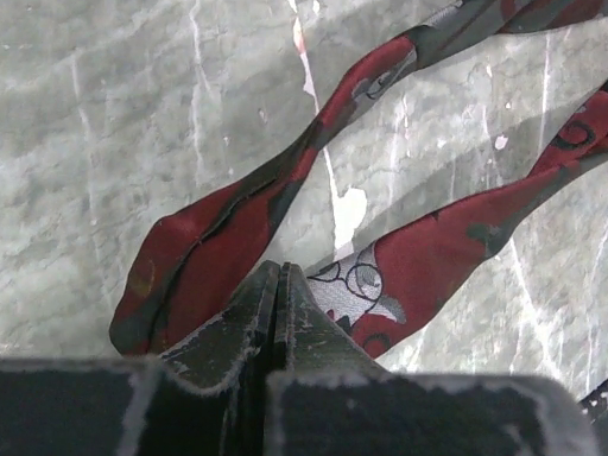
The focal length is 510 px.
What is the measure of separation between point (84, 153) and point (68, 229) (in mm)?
19

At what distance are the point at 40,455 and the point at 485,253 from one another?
0.190 m

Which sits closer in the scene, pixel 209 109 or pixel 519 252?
pixel 209 109

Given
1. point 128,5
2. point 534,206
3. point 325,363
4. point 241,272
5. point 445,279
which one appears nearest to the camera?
point 325,363

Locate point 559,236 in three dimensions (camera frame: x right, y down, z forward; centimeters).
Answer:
(11.6, 0.4, 23.1)

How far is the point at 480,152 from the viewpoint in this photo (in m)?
0.200

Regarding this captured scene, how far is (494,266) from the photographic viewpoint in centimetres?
20.9

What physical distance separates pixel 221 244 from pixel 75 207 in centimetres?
4.0

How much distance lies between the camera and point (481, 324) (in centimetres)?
20.7

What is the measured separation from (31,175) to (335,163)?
0.287ft

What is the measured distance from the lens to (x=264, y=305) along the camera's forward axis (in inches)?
4.17

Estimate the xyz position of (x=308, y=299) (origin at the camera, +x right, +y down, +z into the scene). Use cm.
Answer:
(0.1, 1.5, 11.0)

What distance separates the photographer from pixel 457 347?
0.658ft

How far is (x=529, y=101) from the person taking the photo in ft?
0.700

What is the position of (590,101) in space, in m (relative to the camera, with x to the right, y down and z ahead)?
(0.134, -0.059, 0.237)

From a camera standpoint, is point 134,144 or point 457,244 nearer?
point 134,144

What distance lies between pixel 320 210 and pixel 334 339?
0.078 m

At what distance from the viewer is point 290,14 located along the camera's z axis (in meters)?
0.152

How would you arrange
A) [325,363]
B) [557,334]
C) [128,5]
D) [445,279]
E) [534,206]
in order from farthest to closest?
[557,334], [534,206], [445,279], [128,5], [325,363]

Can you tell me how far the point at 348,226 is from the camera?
16.9 cm

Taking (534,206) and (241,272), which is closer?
(241,272)

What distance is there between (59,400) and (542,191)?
0.703 ft

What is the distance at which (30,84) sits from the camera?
0.387 feet
